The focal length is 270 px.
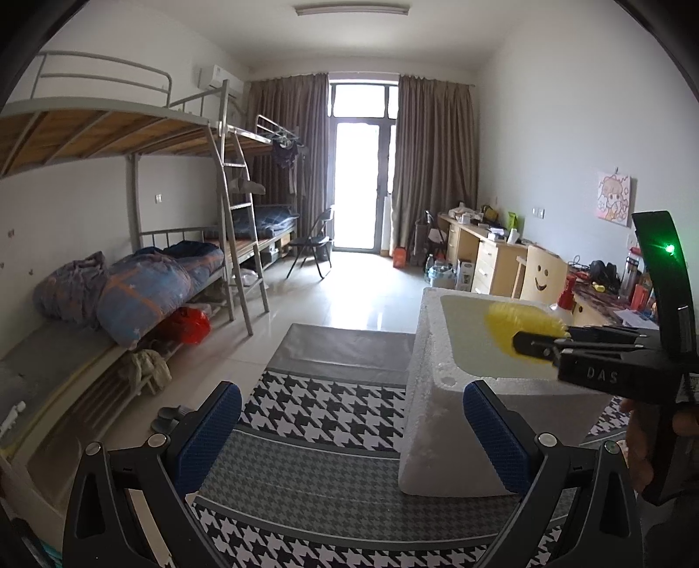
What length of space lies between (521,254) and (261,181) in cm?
339.1

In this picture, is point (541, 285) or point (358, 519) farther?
point (541, 285)

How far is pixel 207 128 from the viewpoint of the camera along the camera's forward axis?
4.075 ft

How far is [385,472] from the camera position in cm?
25.2

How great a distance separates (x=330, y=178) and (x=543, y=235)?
2.794 m

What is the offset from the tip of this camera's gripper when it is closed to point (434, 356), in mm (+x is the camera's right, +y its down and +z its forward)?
(60, 3, 57)

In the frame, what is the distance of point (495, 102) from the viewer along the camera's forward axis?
2208 millimetres

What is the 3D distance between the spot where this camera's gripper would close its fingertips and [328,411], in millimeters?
233

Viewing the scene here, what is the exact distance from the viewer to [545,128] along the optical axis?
56.72 inches

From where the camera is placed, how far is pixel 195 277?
4.478 feet

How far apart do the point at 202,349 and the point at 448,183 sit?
3473 mm

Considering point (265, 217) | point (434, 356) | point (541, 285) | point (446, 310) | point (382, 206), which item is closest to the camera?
point (434, 356)

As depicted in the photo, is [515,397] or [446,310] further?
[446,310]

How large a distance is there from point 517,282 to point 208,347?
199.9 cm

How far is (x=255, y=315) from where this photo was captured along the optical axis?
2.085m

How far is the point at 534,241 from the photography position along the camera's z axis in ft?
6.276

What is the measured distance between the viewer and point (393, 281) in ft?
9.729

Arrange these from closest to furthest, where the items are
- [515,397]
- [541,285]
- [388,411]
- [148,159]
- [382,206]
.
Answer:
1. [515,397]
2. [388,411]
3. [541,285]
4. [148,159]
5. [382,206]

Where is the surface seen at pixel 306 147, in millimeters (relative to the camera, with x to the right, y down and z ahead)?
(-606, -2085, 3121)

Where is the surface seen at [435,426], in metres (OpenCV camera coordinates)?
(0.059, 0.086, 0.170)

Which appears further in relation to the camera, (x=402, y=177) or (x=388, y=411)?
(x=402, y=177)

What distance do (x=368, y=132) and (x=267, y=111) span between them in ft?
4.969

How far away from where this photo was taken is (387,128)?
3.166 meters

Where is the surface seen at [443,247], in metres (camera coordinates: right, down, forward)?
(1.077, -0.664, 2.975)

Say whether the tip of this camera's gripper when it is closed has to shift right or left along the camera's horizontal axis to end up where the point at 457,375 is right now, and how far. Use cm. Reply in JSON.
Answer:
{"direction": "right", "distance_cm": 7.2}

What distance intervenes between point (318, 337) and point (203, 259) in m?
1.371

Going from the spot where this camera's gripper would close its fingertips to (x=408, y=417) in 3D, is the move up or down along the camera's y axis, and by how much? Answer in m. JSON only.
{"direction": "down", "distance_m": 0.090}
